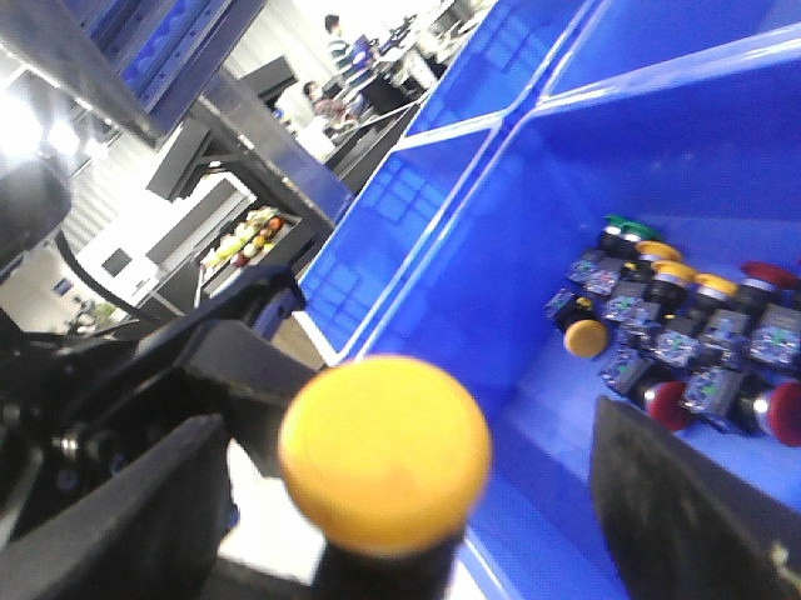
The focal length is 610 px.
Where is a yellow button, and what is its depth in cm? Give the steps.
Location: (384, 449)
Opposite edges: (285, 483), (487, 430)
Span in pixels = √((487 - 285)² + (483 - 430)²) = 209 px
True span ≈ 3.5 cm
Distance = focal length × true span / span in pixels = 610 × 3.5 / 209 = 10.2 cm
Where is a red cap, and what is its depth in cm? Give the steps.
Location: (785, 399)
Opposite edges: (784, 384), (784, 444)
Span in pixels = 444 - 384 = 60 px
True span ≈ 3.5 cm
Distance = focal length × true span / span in pixels = 610 × 3.5 / 60 = 35.6 cm
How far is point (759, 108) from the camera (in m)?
0.380
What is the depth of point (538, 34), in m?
1.059
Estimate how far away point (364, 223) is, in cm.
101.0
